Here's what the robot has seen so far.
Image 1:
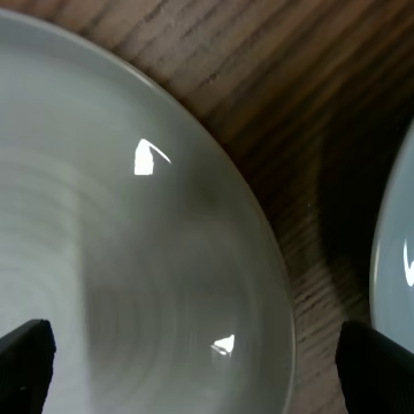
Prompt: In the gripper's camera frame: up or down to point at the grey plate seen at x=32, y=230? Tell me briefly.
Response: Go up to aim at the grey plate seen at x=32, y=230.

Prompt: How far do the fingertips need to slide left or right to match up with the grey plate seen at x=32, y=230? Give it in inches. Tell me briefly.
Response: It's 2.0 inches left.

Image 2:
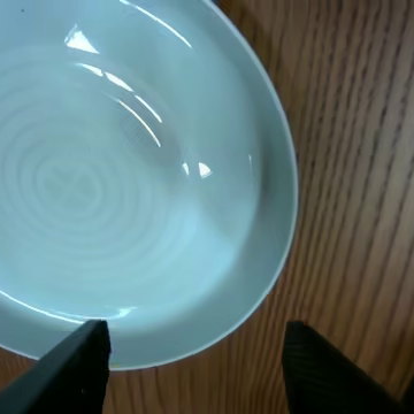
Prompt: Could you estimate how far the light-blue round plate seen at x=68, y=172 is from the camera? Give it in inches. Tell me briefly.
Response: Approximately 6.2 inches.

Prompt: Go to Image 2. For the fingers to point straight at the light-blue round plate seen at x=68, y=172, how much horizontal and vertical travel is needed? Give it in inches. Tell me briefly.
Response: 2.0 inches left and 0.7 inches up.

